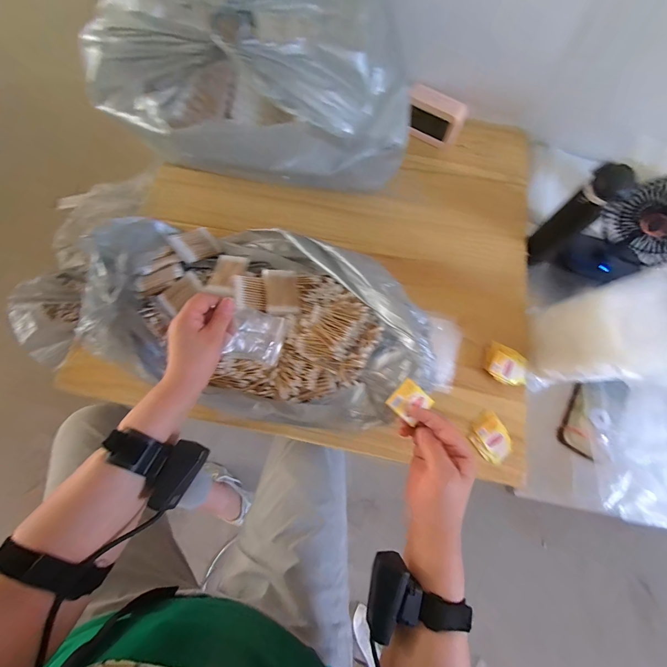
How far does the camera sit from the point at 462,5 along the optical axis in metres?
0.543

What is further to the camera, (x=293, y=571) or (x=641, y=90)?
(x=641, y=90)

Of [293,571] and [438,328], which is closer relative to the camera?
[293,571]

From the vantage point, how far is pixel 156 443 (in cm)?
33.5

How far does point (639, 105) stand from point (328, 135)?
2.034 metres

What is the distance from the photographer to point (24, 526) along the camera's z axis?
288 millimetres

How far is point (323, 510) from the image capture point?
0.492 metres

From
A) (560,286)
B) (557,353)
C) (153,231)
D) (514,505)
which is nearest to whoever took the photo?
(557,353)

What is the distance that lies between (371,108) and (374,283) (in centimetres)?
28.7

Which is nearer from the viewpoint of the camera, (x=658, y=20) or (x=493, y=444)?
(x=493, y=444)

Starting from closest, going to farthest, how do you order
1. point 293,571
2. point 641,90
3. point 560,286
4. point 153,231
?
1. point 293,571
2. point 153,231
3. point 560,286
4. point 641,90

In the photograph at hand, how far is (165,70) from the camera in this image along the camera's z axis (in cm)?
44.3

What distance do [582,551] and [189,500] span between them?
3.775 ft

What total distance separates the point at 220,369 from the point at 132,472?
192mm

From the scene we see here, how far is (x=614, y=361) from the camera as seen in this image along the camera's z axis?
0.416 metres

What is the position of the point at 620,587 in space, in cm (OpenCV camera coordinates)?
(84.8, 75.1, 92.7)

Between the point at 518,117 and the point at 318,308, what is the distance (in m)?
0.618

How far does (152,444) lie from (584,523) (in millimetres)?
1254

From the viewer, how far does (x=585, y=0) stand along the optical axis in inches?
21.15

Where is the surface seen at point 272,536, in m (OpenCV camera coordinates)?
(-0.089, 0.297, 0.459)

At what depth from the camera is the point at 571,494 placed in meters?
0.543

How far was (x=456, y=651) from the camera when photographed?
299 millimetres

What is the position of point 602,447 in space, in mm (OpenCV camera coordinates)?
(467, 198, 545)
